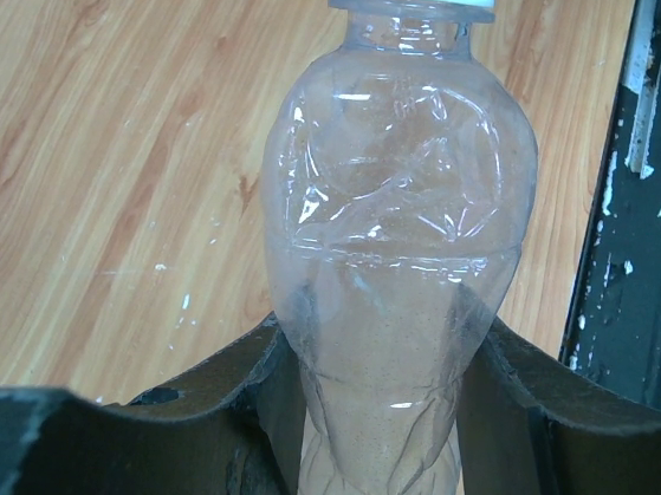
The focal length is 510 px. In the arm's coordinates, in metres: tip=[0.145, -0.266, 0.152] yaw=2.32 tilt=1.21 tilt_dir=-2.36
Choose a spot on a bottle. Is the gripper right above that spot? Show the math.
Bottle: at (397, 221)
Spot straight below the gripper: (385, 297)
Error right in the image ≈ 0.007 m
Error up in the image ≈ 0.004 m
Image right, in the arm's axes = (cos(yaw), sin(yaw)) = (cos(2.32), sin(2.32)) = (-0.681, 0.732)
Image up, in the arm's axes = (-sin(yaw), cos(yaw)) = (-0.732, -0.681)
Move = error right × image right + error up × image up = 0.007 × (-0.681, 0.732) + 0.004 × (-0.732, -0.681) = (-0.008, 0.002) m
Target = tip + move = (0.145, -0.266) + (-0.008, 0.002) = (0.137, -0.264) m
Distance to move = √((-0.008)² + 0.002²) = 0.008 m
Lined up (within 0.02 m)? 0.008 < 0.02, so yes
